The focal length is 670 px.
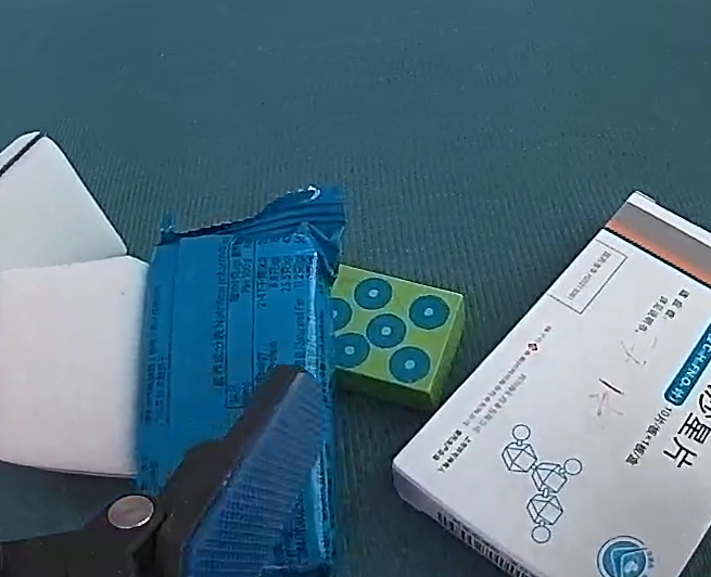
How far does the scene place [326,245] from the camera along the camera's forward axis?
0.159 meters

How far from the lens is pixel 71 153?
9.84 inches

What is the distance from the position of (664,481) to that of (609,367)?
1.18 inches

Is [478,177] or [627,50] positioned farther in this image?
[627,50]

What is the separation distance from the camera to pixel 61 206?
0.176 metres

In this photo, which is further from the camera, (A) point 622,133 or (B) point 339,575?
(A) point 622,133

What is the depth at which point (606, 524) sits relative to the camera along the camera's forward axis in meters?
0.126

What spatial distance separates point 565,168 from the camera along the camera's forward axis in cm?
20.8

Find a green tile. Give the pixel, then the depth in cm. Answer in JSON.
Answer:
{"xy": [397, 345], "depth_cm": 16.4}

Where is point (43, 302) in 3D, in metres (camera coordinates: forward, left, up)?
(0.159, 0.081, -0.006)

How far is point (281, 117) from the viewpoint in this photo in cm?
24.2

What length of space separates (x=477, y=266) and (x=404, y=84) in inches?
3.48

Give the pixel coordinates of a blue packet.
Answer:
(240, 383)

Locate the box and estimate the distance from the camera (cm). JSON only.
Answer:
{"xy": [609, 410], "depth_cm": 13.9}

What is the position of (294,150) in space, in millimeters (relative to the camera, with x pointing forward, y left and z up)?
(230, 22, 47)

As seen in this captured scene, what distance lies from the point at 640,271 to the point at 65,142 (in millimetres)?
222

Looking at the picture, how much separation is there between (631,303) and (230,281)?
0.095 metres

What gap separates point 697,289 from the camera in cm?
15.1

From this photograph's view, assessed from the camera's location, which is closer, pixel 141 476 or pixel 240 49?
pixel 141 476

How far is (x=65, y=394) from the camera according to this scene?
15.1 cm
